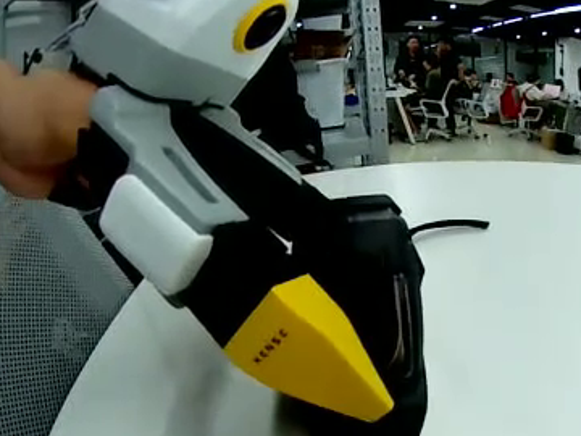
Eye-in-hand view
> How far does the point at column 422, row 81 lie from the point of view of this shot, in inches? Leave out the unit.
162.2
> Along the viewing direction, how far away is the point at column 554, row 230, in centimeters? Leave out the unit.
24.9
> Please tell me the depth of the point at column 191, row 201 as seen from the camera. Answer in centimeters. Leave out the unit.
9.1
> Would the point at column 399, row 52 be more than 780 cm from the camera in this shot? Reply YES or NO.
NO
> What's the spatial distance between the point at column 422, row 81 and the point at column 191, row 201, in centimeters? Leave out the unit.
475.1
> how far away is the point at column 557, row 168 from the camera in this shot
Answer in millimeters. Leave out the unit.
424
